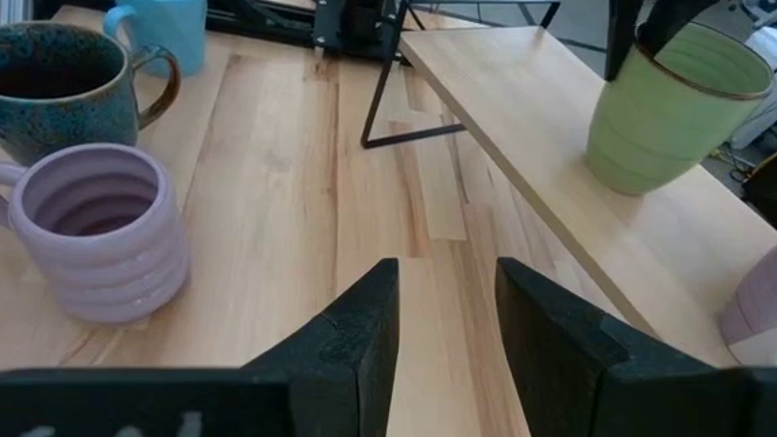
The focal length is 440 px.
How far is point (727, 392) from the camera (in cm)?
4.0
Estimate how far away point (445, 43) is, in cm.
42.1
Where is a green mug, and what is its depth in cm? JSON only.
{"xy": [684, 93], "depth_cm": 26.5}
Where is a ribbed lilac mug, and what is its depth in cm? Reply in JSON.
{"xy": [90, 213], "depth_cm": 31.6}
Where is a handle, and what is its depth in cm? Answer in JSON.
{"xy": [150, 52], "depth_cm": 36.9}
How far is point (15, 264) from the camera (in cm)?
32.4
